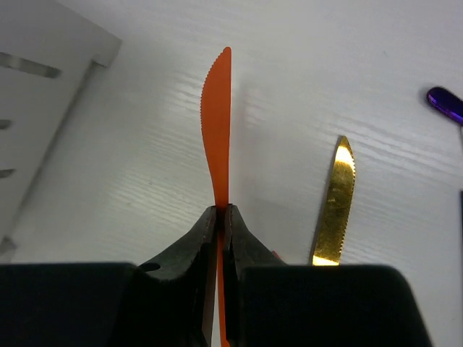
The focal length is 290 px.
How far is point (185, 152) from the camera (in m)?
0.185
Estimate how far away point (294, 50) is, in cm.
16.9
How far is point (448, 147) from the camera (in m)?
0.167
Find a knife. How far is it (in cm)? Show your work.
Location: (333, 218)
Edges: (324, 199), (350, 204)
Size in pixels = √((350 - 324)² + (204 - 199)²) = 26 px
Actual size ≈ 1.6 cm
Distance = focal length · actual size / size in pixels = 290 · 1.6 / 26 = 17.8 cm
